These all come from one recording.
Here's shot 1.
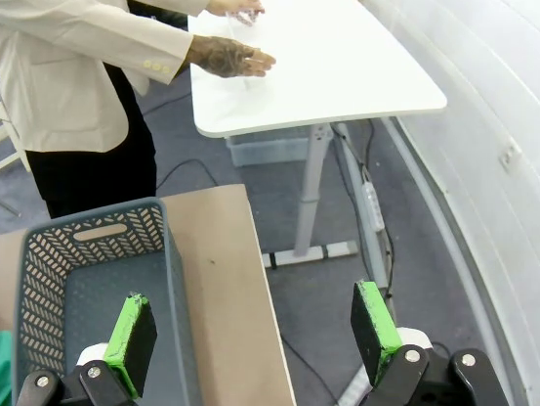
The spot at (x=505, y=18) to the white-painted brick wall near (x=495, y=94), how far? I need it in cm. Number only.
29.9
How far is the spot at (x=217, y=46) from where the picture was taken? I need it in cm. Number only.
54.8
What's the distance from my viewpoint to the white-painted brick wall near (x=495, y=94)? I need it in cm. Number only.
110.5
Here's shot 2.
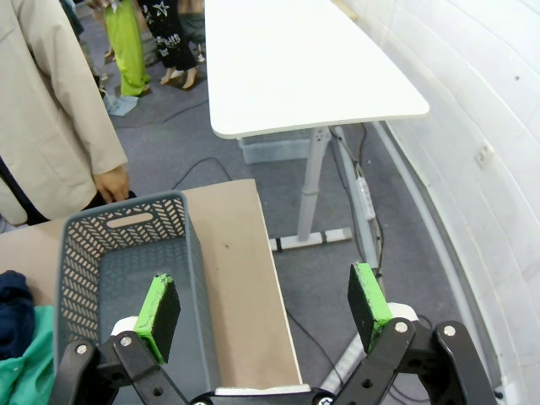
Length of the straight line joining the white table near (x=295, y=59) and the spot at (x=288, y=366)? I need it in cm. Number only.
83.1
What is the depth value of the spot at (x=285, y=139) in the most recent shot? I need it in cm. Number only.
182.1
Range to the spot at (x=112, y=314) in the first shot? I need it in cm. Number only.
47.6
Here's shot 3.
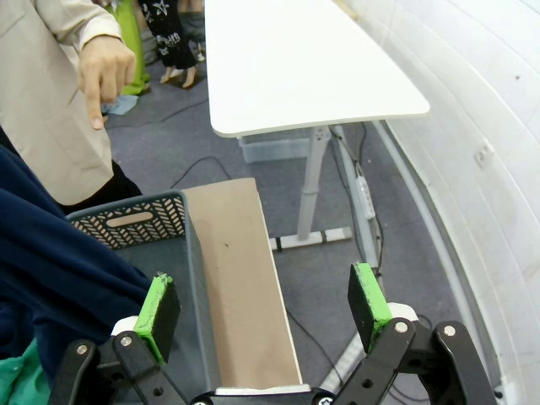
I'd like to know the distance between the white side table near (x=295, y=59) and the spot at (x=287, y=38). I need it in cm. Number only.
16.0
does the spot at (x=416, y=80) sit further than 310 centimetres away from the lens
No.
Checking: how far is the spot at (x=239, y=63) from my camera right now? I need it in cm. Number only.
86.2
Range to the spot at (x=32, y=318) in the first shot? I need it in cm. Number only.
38.2
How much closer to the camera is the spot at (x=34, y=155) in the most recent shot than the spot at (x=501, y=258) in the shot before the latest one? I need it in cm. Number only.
46.4
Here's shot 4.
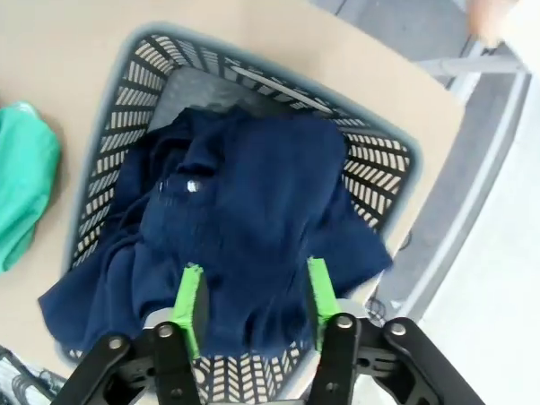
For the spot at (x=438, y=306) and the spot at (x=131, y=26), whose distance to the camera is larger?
spot at (x=438, y=306)
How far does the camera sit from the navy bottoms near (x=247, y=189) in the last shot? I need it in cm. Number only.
17.7
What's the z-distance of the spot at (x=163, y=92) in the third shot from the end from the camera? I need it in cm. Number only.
228.2
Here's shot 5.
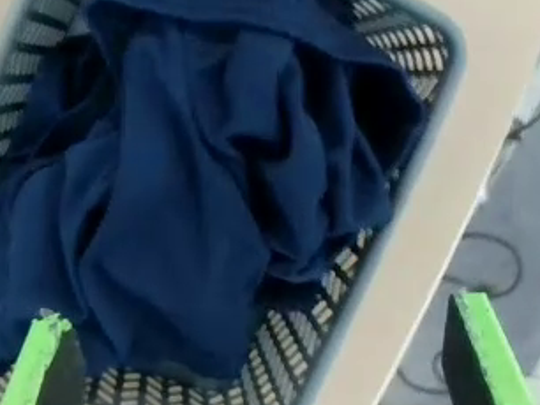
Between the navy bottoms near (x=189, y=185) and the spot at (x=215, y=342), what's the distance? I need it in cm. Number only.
9.2
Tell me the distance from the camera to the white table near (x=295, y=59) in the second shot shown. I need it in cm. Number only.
87.0
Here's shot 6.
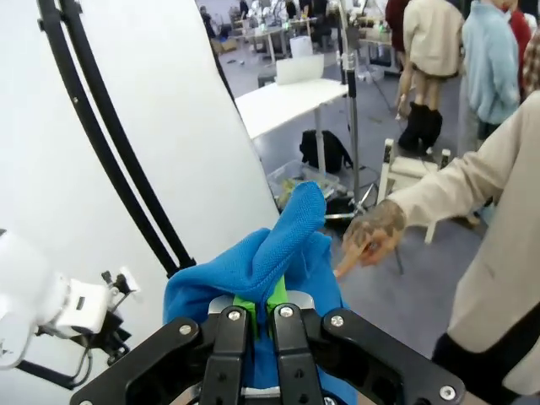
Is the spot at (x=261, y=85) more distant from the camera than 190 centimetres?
Yes.
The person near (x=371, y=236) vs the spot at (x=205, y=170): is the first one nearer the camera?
Yes.
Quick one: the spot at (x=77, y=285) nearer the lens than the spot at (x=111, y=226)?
Yes.
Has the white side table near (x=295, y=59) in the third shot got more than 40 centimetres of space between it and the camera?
Yes.
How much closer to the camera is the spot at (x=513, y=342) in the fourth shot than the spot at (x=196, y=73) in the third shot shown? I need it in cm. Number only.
147.2
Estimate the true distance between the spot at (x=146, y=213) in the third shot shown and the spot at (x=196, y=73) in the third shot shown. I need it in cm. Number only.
226.3
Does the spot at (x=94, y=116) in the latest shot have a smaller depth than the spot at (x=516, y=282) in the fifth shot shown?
Yes.
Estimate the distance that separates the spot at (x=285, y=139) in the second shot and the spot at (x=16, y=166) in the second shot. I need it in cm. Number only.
150.5
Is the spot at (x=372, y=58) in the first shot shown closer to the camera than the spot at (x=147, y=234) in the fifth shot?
No.
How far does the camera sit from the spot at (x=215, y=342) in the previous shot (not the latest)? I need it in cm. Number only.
32.3
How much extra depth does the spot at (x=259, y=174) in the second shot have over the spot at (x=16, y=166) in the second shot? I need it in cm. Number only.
126.5
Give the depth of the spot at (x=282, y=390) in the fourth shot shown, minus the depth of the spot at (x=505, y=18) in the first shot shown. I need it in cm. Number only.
-65.4
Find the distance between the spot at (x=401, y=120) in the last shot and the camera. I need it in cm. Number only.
312.5
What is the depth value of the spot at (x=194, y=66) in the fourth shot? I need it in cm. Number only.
28.3
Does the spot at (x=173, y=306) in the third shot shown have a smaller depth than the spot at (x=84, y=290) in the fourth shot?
Yes.
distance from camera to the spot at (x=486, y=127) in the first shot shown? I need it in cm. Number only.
120.3
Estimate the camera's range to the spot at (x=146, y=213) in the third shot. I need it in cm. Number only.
47.3
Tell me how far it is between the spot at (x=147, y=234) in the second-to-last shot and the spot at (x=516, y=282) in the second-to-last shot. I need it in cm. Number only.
142.0
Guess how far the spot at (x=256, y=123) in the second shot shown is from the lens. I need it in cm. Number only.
70.8
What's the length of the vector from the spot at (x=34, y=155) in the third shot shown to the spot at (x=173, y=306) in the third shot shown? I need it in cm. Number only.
70.0
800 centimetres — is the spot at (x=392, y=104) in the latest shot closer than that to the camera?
Yes.
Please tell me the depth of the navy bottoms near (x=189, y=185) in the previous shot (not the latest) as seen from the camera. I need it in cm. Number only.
27.7
